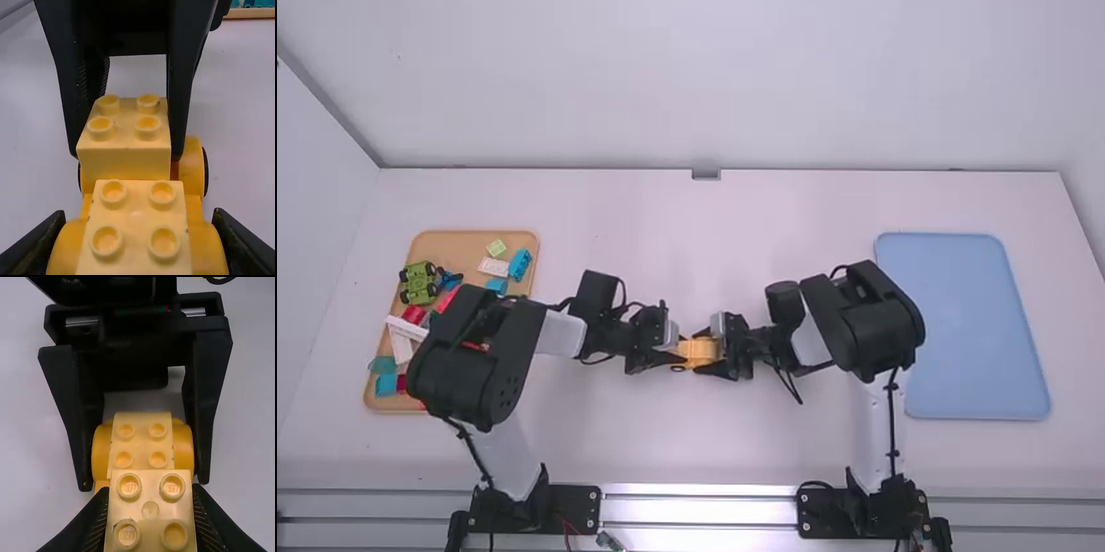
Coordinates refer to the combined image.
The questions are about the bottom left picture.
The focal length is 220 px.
Input: Along the viewing direction, how far away is pixel column 184, row 459?
Output: From where the picture was taken, pixel column 184, row 459 is about 0.115 m away.
Input: Tell me how far into the scene pixel column 58, row 422 sits, measured from the camera.
Output: The estimated depth of pixel column 58, row 422 from the camera is 0.173 m.
Input: how far away is the yellow block at column 151, row 529 from the camera in this shot
Output: From the viewpoint of this photo, the yellow block at column 151, row 529 is 0.084 m away.
Input: i need the depth for pixel column 265, row 400
Output: The z-distance from the camera to pixel column 265, row 400 is 0.174 m.
Input: I'm wondering how far the yellow block at column 151, row 529 is from pixel column 4, row 533.
Output: The 3D distance between pixel column 4, row 533 and the yellow block at column 151, row 529 comes to 0.096 m.
Input: How far into the scene is pixel column 4, row 533, counting from the camera?
Output: The picture puts pixel column 4, row 533 at a depth of 0.130 m.
